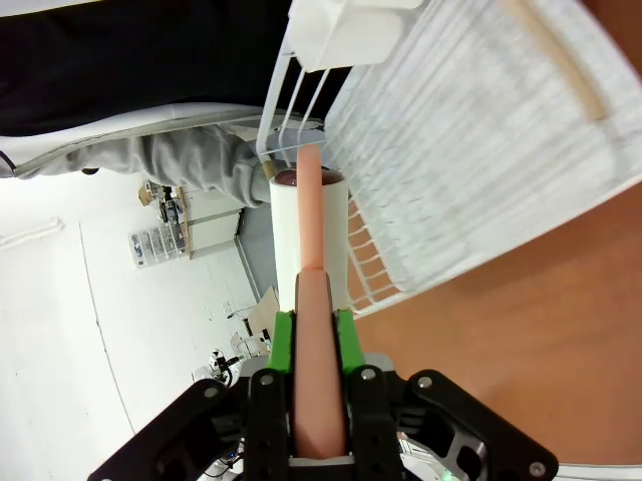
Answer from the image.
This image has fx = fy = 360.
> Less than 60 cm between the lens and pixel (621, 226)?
Yes.
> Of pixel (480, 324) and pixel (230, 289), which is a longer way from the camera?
Pixel (230, 289).
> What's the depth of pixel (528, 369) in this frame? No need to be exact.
41 cm.
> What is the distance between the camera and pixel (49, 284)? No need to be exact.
435 cm.
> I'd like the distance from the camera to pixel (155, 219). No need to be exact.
522 cm.
